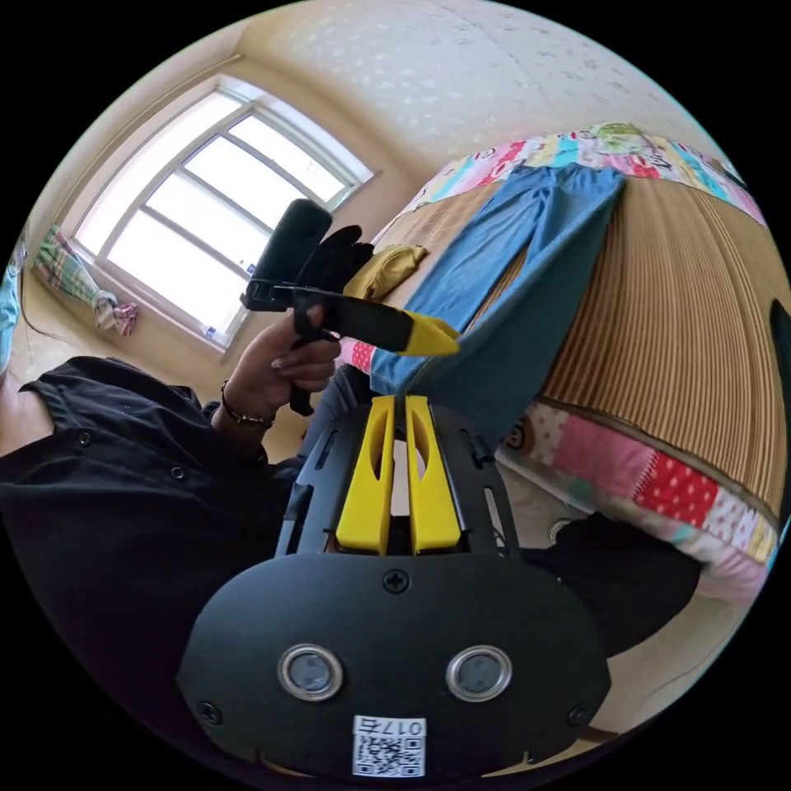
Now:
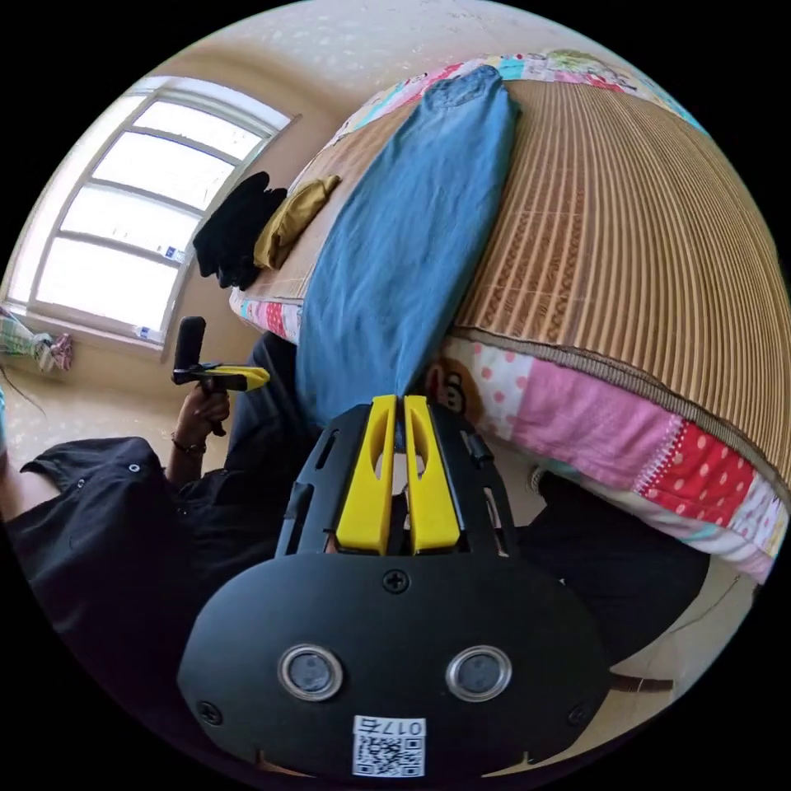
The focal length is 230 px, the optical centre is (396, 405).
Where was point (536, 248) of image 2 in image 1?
[577, 346]
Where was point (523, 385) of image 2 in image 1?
[562, 428]
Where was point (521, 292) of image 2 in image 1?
[565, 374]
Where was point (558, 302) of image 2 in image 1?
[586, 382]
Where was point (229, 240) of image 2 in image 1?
[321, 278]
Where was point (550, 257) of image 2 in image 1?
[584, 353]
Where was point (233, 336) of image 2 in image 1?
hidden
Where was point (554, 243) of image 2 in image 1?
[588, 344]
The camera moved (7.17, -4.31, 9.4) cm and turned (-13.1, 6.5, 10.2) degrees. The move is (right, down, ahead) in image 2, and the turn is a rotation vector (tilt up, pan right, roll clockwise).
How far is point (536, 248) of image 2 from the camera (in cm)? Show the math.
In image 1: (577, 346)
Lens distortion: too large to triangulate
Estimated depth ≈ 13.2 cm
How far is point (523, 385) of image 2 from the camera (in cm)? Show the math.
In image 1: (562, 428)
Lens distortion: too large to triangulate
Estimated depth ≈ 13.7 cm
